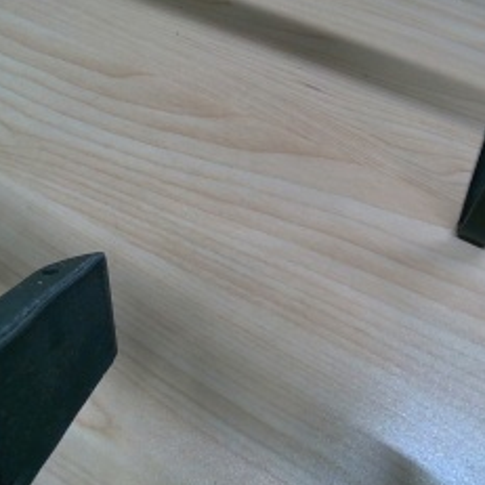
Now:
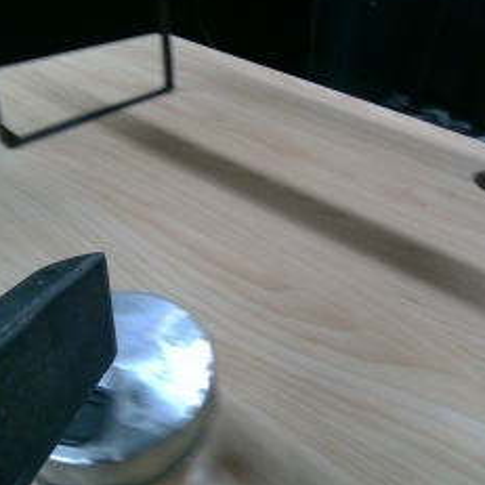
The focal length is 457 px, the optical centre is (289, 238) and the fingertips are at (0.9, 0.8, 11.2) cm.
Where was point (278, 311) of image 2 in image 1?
[119, 99]
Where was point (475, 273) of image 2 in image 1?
[396, 63]
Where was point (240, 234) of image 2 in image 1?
[79, 17]
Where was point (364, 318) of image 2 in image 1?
[242, 104]
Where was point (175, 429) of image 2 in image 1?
out of view
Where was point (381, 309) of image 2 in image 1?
[267, 96]
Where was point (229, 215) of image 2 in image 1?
out of view
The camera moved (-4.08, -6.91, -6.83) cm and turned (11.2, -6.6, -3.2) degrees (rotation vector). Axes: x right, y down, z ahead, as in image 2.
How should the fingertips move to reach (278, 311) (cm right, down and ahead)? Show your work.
Same point in image 1: (119, 99)
Lens distortion: small
Without the rotation = (119, 99) rotated by (-11.2, 6.6, 3.2) degrees = (187, 188)
Parallax in y = 188 - 311 = -123 px
Pixels from centre = 188 - 238 = -50 px
Depth = (focal length × move down - pixels from centre × move ahead) / parallax = (457 × (-6.91) - (-50) × (-6.83)) / (-123) = (-3157.87 - 341.5) / (-123) = -3499.37 / (-123) = 28.5 cm
Right of the camera = (x - centre x) × depth / focal length = (278 - 289) × 28.5 / 457 = -0.7 cm
Down from the camera = (y - centre y) × depth / focal length = (311 - 238) × 28.5 / 457 = 4.6 cm
Offset = (right, down, depth) - fingertips = (-0.7, 4.6, 28.5) - (0.9, 0.8, 11.2) = (-1.6, 3.8, 17.3) cm
Between the fingers? no
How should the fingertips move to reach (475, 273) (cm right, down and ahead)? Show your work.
Same point in image 1: (396, 63)
Lens distortion: small
Without the rotation = (396, 63) rotated by (-11.2, 6.6, 3.2) degrees = (453, 163)
Parallax in y = 163 - 273 = -110 px
Pixels from centre = 163 - 238 = -75 px
Depth = (focal length × move down - pixels from centre × move ahead) / parallax = (457 × (-6.91) - (-75) × (-6.83)) / (-110) = (-3157.87 - 512.25) / (-110) = -3670.12 / (-110) = 33.4 cm
Right of the camera = (x - centre x) × depth / focal length = (475 - 289) × 33.4 / 457 = 13.6 cm
Down from the camera = (y - centre y) × depth / focal length = (273 - 238) × 33.4 / 457 = 2.6 cm
Offset = (right, down, depth) - fingertips = (13.6, 2.6, 33.4) - (0.9, 0.8, 11.2) = (12.7, 1.8, 22.2) cm
Between the fingers? no
